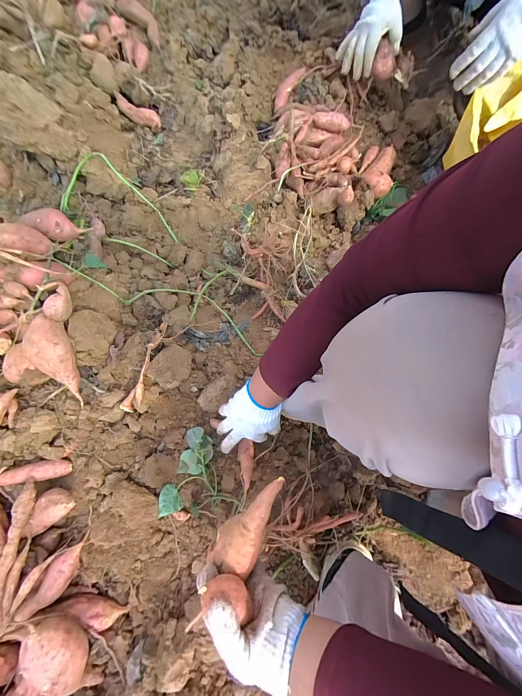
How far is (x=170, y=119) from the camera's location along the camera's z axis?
0.82 metres

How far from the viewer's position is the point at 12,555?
47.0 centimetres

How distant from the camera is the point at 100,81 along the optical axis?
0.80 m

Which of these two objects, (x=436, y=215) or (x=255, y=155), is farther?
(x=255, y=155)

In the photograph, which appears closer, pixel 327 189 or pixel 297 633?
pixel 297 633

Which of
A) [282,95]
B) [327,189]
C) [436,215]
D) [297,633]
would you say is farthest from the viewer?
[282,95]

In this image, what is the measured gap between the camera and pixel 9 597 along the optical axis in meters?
0.45

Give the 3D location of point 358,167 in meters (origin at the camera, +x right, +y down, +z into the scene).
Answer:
(0.262, -0.483, 0.742)

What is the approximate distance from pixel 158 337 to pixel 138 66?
2.936ft

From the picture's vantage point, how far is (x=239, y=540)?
13.66 inches

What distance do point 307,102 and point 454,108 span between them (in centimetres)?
48.2

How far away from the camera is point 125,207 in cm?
70.5

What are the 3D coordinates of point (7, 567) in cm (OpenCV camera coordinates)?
(-42.7, 36.9, 46.6)

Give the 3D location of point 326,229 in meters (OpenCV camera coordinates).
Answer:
(0.177, -0.319, 0.748)

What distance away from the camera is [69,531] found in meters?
0.55

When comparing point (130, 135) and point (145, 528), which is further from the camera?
point (130, 135)

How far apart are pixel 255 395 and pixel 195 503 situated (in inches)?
10.49

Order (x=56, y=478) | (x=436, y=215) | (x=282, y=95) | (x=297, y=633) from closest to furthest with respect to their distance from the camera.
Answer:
(x=436, y=215) → (x=297, y=633) → (x=56, y=478) → (x=282, y=95)

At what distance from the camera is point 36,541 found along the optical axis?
0.52 m

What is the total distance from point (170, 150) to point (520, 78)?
877 millimetres

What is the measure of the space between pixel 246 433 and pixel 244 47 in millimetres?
1037

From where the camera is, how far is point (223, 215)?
726 millimetres

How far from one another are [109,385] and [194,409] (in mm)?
186
